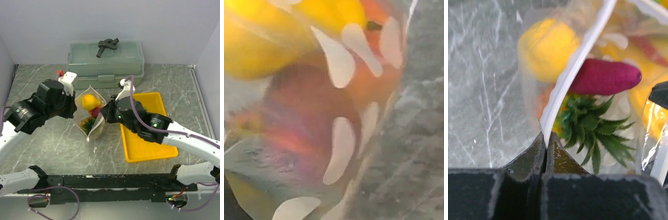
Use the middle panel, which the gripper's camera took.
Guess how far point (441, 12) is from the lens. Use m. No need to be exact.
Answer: ~0.43 m.
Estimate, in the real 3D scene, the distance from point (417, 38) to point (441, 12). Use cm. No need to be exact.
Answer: ~3 cm.
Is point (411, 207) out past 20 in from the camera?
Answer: Nope.
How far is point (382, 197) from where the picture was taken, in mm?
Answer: ~404 mm.
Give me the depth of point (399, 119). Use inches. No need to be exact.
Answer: ~16 in.
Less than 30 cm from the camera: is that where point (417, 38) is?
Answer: Nope.
